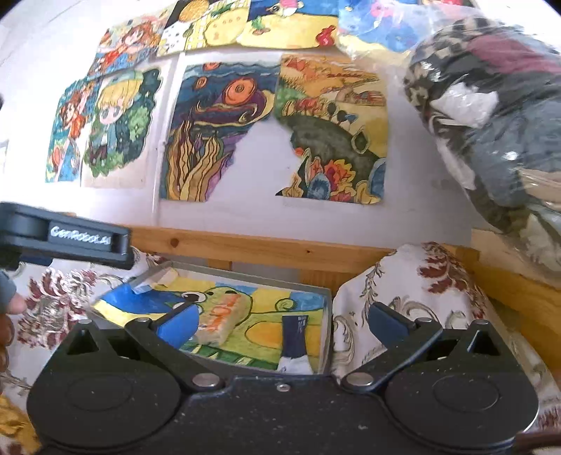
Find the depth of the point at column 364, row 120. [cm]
The point at column 364, row 120 sits about 54.2 centimetres away.
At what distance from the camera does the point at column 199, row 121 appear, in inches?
22.5 inches.
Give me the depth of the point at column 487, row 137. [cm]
About 26.7 centimetres.
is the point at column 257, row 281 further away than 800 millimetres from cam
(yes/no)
No.
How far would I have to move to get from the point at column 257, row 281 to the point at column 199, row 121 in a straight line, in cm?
About 40.8 centimetres.
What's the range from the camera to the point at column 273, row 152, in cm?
Looks like 57.1 centimetres.
